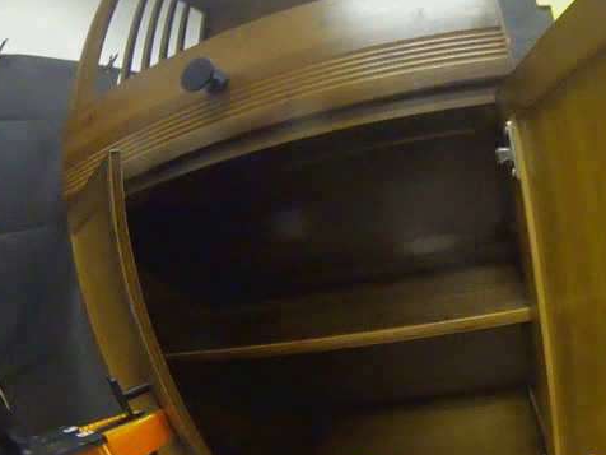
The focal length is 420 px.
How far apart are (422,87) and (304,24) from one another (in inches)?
5.66

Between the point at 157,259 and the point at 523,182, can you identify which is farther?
the point at 157,259

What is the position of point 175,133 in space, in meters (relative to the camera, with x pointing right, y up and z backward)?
(-0.141, 0.109, -0.401)

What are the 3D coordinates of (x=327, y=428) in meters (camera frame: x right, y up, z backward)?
(0.017, -0.391, -0.639)

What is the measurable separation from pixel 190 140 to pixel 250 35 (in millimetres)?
129

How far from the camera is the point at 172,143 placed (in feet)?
1.313

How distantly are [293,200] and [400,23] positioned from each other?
0.414 meters

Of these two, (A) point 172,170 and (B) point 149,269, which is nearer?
(A) point 172,170

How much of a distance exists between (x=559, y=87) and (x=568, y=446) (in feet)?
1.009

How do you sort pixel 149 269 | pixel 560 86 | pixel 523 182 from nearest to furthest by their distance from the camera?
1. pixel 560 86
2. pixel 523 182
3. pixel 149 269

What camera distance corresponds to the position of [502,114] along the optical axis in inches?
11.36

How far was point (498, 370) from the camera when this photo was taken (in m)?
0.615

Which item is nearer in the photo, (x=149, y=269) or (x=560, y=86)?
(x=560, y=86)

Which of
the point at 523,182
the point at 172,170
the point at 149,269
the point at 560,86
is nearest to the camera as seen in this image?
the point at 560,86

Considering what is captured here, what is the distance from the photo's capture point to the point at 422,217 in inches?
25.40

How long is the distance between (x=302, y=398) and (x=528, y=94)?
68.8 centimetres

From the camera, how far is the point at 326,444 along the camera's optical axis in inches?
23.01

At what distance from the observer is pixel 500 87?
27.1 cm

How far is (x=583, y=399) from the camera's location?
0.193m

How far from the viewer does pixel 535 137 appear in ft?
0.757

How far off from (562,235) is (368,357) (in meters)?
0.546

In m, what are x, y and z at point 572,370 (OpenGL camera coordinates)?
(0.173, -0.108, -0.210)

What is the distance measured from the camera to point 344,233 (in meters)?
0.672
